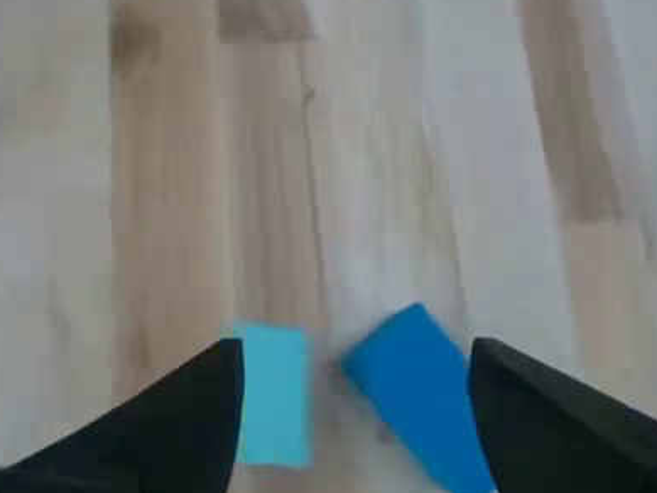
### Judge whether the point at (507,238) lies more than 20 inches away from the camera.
Nope.

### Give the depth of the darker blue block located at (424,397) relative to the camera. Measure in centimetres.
Maybe 17.5 centimetres.

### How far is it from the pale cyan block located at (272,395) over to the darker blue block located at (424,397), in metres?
About 0.049 metres, straight-line.

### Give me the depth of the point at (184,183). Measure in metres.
I'd say 0.212 metres.

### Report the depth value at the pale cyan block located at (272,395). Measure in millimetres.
Estimated at 174 millimetres.

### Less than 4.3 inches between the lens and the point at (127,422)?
Yep.

